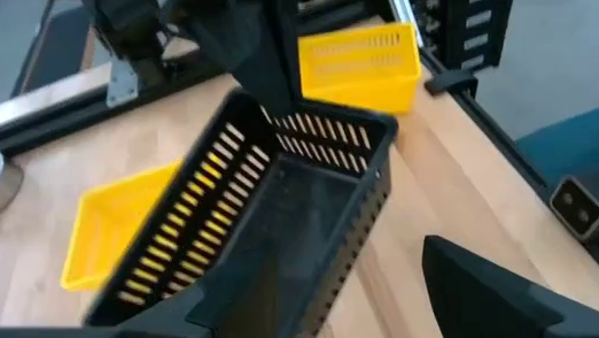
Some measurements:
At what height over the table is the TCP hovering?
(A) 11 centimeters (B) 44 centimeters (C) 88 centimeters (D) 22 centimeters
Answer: (D) 22 centimeters
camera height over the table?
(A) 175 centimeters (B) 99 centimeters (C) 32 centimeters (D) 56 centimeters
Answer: (C) 32 centimeters
